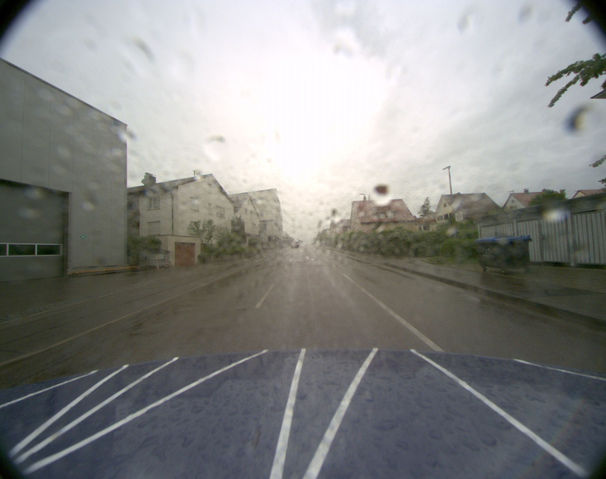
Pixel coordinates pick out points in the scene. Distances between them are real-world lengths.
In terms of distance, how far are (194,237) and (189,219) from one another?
4.02m

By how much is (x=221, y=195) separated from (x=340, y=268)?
75.8 ft

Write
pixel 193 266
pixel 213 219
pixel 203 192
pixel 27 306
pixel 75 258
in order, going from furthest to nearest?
pixel 213 219 > pixel 203 192 > pixel 193 266 > pixel 75 258 > pixel 27 306

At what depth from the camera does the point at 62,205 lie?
12603 mm

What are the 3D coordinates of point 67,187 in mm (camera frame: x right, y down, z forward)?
(-13936, -3187, 12508)

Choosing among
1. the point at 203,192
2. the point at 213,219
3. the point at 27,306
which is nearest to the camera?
the point at 27,306

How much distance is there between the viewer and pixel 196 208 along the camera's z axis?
24567mm

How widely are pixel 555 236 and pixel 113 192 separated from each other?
23.6m

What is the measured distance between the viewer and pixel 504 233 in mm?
9391

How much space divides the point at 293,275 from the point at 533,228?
33.0 feet

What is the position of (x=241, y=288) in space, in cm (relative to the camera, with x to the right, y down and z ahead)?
(-250, 183, 846)

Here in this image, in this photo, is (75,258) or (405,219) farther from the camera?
(405,219)

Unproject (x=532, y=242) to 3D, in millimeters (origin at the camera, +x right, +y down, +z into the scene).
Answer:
(7543, 12, 7031)

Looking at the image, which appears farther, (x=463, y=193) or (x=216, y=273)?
(x=463, y=193)

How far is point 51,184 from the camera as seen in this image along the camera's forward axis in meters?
11.9

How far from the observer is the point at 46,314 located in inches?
215

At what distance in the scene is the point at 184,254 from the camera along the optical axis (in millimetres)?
19631

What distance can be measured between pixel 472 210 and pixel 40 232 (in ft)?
184

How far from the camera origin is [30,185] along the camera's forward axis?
36.7 feet

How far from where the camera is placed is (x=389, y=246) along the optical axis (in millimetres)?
19510

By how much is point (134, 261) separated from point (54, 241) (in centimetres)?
436

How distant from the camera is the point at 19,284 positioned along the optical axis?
419 inches

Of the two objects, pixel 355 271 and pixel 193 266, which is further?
pixel 193 266
